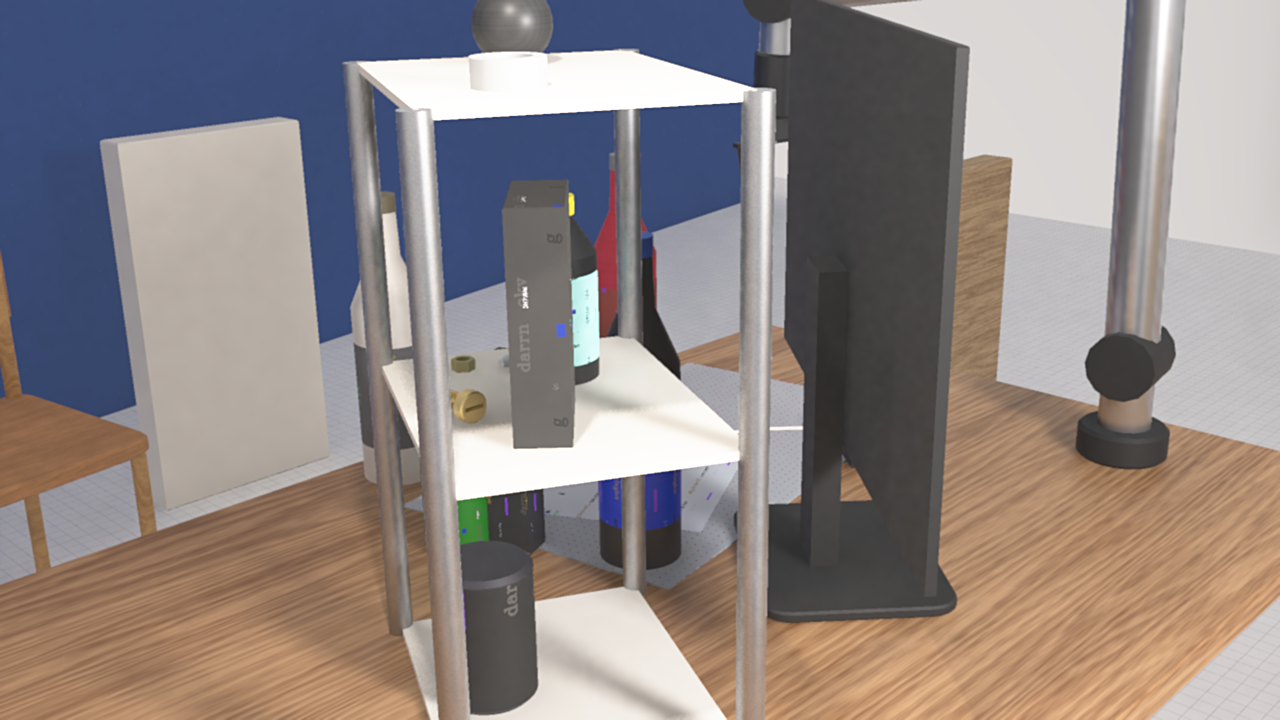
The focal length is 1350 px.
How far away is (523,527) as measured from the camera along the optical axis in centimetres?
124.1

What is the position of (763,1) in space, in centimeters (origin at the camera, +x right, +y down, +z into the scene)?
(13.9, -40.4, 152.6)

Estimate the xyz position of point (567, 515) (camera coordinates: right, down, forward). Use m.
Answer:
(-0.072, 0.153, 1.335)

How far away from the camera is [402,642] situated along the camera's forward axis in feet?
3.646

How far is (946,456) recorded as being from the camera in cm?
147.0

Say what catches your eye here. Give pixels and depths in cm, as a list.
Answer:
- can (499, 626): 97.3 cm

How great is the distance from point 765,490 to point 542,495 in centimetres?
42.4

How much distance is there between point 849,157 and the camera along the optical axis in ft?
3.640

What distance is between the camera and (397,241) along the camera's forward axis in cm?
136.9

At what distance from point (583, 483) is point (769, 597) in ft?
1.042

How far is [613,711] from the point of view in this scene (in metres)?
1.000

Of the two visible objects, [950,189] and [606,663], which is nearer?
[950,189]

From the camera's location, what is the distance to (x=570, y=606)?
1.152 m

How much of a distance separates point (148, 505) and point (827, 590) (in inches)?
62.99

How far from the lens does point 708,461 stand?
0.868 m

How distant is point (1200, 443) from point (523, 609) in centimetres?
87.5

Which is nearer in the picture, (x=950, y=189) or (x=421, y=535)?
(x=950, y=189)
